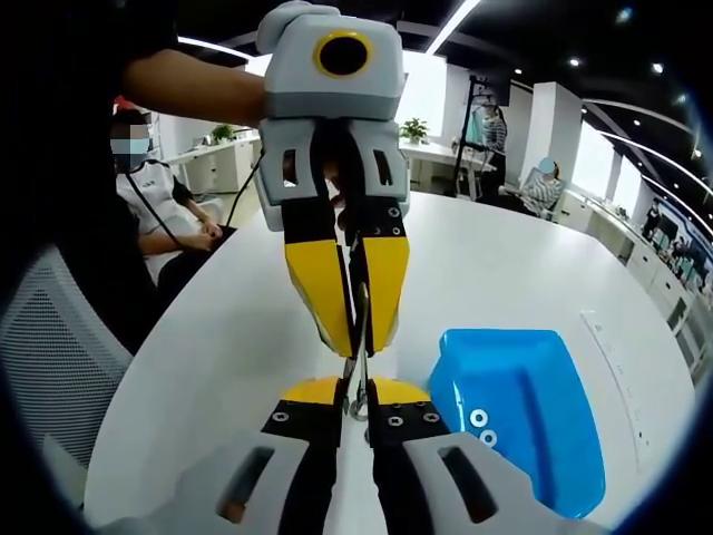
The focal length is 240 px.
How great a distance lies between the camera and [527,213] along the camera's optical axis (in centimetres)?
159.7

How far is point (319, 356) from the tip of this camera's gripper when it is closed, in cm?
7.5

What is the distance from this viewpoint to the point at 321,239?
0.101 m

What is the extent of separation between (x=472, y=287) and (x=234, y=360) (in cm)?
28.4

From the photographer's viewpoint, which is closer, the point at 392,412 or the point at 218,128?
the point at 392,412

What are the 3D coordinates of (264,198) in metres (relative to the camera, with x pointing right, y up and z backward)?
(-0.044, 0.035, -0.102)

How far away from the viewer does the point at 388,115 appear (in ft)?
0.375

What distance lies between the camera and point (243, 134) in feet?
10.369

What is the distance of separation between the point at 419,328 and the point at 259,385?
6.15 inches

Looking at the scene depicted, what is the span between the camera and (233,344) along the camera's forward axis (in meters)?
0.188

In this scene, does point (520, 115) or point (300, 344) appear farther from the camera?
point (520, 115)

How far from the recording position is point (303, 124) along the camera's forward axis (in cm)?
10.8

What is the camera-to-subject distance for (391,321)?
0.103 metres

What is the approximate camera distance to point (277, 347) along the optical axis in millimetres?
192

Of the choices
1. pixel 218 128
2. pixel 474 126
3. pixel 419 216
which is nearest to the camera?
pixel 419 216

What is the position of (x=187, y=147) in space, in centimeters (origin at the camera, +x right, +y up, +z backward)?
(-301.4, 222.4, -294.8)

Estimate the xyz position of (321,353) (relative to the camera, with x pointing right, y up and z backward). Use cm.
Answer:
(-3.1, -7.0, -19.2)

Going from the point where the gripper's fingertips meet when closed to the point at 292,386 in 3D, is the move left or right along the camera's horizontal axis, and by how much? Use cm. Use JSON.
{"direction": "left", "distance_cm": 5.4}

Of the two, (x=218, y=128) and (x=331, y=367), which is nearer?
(x=331, y=367)

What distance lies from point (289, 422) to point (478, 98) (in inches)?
80.47

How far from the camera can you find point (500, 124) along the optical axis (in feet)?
4.781

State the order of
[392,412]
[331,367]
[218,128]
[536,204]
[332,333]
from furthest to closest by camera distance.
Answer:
[218,128] → [536,204] → [331,367] → [332,333] → [392,412]

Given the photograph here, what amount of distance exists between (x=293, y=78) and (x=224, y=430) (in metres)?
0.223

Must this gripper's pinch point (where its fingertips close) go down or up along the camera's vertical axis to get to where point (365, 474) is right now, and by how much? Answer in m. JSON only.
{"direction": "down", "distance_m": 0.069}

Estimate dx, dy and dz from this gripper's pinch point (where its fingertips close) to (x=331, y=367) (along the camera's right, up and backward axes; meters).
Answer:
(-0.025, -0.016, -0.056)

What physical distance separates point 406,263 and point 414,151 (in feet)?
6.927

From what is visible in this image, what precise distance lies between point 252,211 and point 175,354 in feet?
8.079
